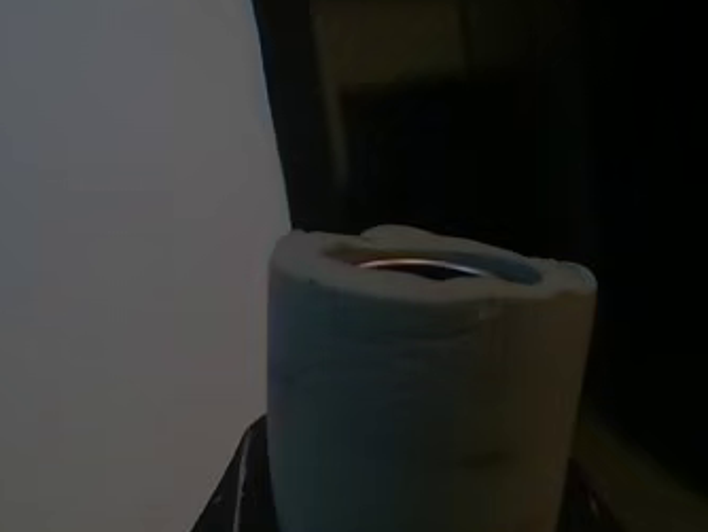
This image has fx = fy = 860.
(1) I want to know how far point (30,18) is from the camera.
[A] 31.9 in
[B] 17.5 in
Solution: [B] 17.5 in
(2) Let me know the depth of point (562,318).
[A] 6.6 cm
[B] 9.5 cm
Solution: [A] 6.6 cm
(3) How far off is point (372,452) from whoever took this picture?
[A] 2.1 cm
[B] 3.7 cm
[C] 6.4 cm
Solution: [C] 6.4 cm
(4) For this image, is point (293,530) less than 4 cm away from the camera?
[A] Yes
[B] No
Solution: [B] No
